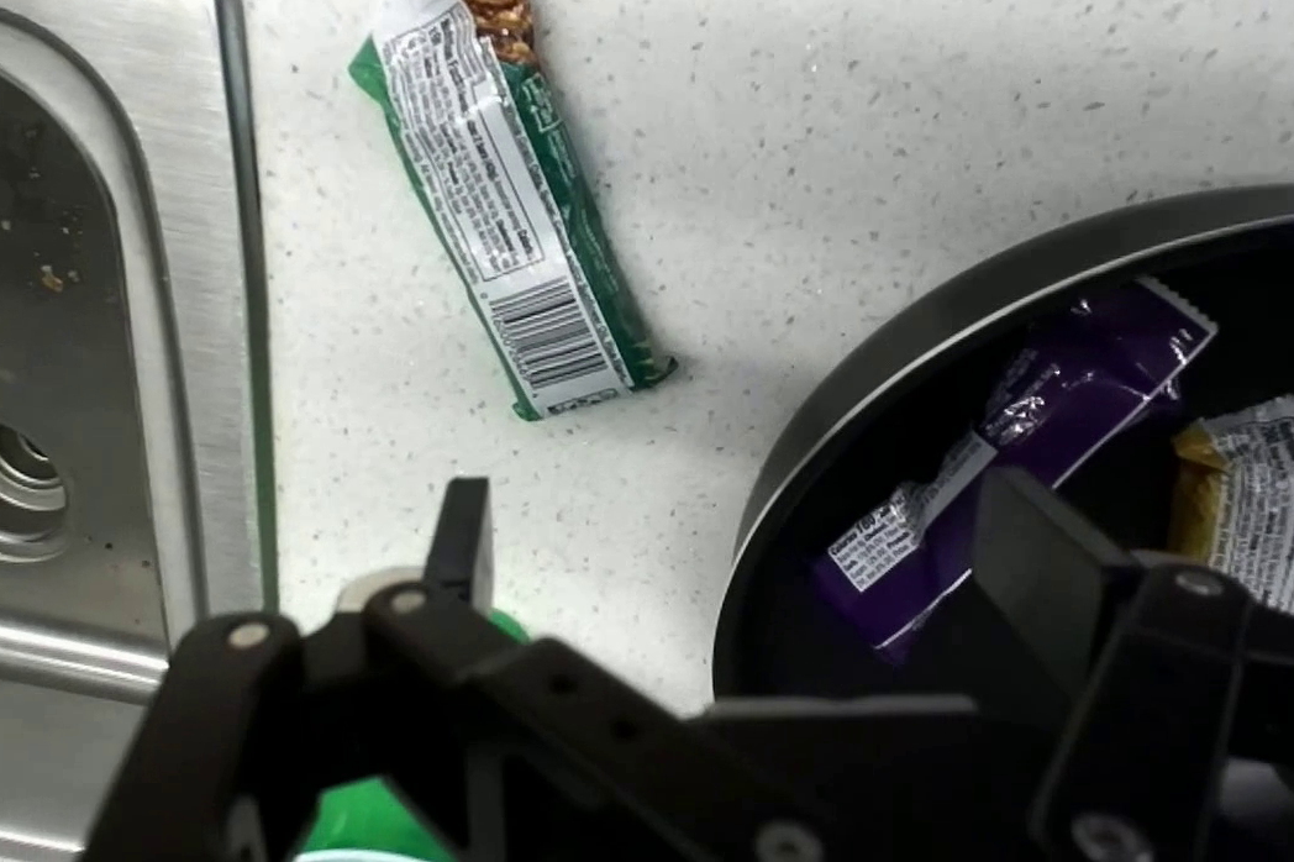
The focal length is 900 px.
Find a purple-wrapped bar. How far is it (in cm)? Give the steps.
Pixel: (1108, 351)
Endpoints: (844, 613), (1171, 291)
Apparent size = √((1171 − 844)² + (613 − 291)²) = 459 px
True size ≈ 13.1 cm
Depth = focal length × true size ÷ apparent size = 900 × 13.1 ÷ 459 = 25.7 cm
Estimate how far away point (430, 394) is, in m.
0.307
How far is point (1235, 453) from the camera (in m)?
0.263
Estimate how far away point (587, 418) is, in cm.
30.5
